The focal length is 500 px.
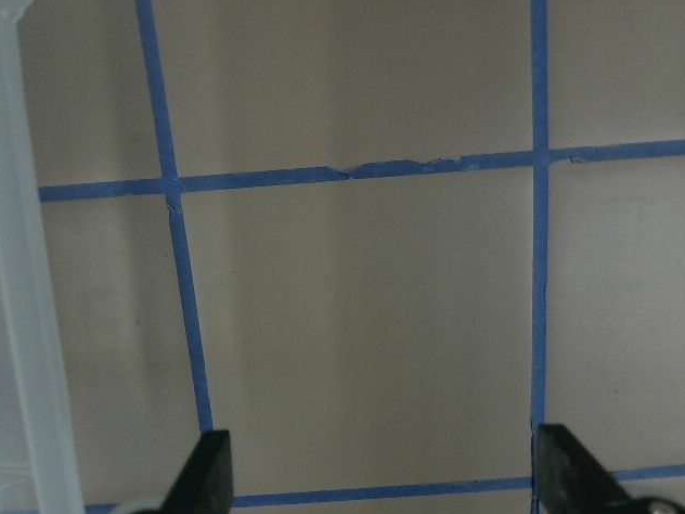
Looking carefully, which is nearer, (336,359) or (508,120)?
(508,120)

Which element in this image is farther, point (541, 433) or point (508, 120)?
point (508, 120)

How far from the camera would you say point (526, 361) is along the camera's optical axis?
1.164 feet

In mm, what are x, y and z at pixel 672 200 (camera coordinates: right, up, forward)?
(217, 37, 329)

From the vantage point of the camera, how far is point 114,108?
0.317 metres

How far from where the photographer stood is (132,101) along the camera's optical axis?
31.6 centimetres

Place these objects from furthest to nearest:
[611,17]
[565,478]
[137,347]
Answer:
[137,347] > [611,17] > [565,478]

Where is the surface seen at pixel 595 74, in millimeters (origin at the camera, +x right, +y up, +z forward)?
(157, 114, 312)

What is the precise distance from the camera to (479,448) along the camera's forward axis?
0.371 m

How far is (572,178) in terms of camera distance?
326 millimetres

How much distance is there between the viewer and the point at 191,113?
1.042 ft

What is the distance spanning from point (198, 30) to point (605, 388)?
36.4 centimetres

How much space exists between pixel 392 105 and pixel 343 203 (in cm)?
6.9

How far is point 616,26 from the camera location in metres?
0.306

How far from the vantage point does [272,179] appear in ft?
1.072

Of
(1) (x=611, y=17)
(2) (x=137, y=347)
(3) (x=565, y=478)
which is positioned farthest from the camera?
(2) (x=137, y=347)

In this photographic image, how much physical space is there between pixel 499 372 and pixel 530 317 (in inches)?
1.79

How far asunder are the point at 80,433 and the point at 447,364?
0.271m

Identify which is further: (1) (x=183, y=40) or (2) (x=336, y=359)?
(2) (x=336, y=359)

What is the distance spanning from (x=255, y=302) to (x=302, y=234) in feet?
0.189

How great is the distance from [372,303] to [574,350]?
0.481ft

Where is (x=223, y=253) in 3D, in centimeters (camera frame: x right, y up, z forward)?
(-7.9, 0.3, 33.8)

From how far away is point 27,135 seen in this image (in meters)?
0.320
